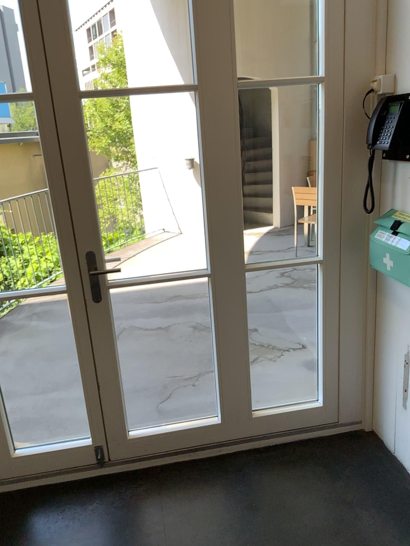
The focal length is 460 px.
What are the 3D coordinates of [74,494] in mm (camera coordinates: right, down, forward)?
(-590, 1041, 2086)

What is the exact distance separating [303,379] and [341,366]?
569mm

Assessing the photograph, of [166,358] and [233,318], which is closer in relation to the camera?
[233,318]

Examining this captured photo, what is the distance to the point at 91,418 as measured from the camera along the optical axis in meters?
2.18

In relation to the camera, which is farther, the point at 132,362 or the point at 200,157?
the point at 132,362

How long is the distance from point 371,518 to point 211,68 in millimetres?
1912

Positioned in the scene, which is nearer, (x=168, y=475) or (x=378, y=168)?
(x=378, y=168)

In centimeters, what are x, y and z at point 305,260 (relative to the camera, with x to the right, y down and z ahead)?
(70, -5, 317)

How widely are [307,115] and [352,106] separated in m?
0.99

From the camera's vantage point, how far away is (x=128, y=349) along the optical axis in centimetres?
336

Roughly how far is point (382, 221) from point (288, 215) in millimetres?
1560

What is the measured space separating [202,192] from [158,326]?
1991 millimetres

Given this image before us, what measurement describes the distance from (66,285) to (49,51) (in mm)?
932

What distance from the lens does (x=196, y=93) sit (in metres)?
1.86

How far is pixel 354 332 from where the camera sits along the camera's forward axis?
7.33 feet

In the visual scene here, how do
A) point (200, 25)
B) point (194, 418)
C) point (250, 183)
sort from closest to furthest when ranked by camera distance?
point (200, 25), point (194, 418), point (250, 183)

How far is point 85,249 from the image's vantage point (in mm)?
1935

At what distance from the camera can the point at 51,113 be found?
69.7 inches

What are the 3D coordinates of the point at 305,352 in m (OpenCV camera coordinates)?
(0.70, 0.59, 3.18)

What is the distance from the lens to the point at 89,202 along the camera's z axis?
191cm

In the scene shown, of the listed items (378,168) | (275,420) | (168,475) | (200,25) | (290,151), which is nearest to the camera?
(200,25)

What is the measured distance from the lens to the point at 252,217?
13.7ft

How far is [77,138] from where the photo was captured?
6.00 feet
